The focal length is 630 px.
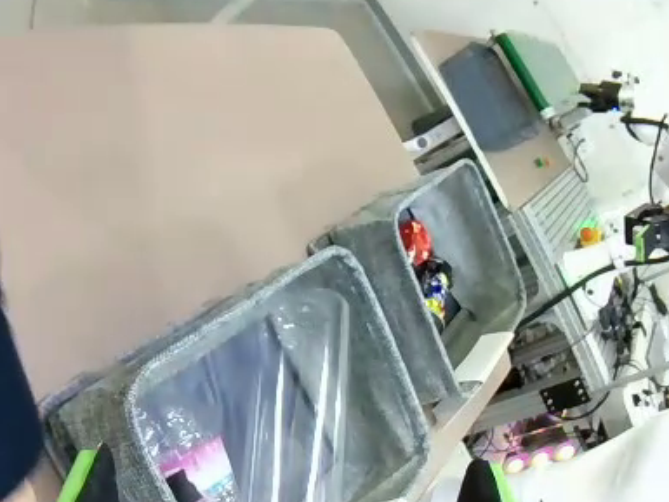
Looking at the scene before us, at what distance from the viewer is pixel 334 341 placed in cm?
56.9

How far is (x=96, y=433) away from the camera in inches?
12.90

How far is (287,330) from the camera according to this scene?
0.57 m

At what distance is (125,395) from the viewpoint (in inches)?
12.26

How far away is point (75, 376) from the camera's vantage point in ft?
1.28

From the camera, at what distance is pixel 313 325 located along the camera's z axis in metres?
0.57
